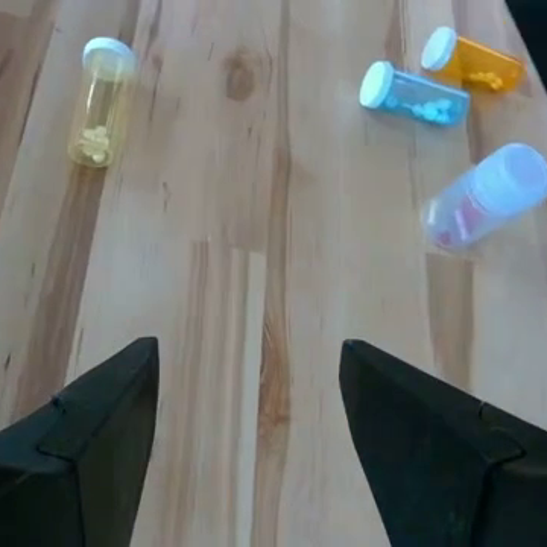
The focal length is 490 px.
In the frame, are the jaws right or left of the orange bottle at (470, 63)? left
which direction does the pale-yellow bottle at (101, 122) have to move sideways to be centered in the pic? right
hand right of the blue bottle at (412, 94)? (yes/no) no
